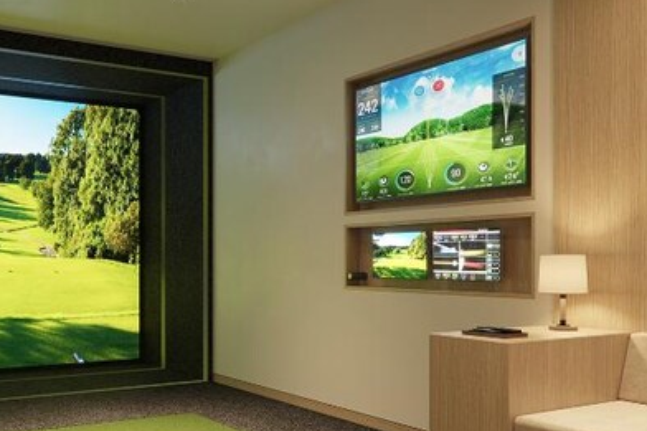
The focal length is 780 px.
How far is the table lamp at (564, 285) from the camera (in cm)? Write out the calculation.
Opposite edges: (562, 254), (562, 332)
Actual size ~ 37.1 cm
Size in the image = 332 - 254 = 78 px
Depth = focal length * actual size / size in the image = 780 * 37.1 / 78 = 371.0 cm
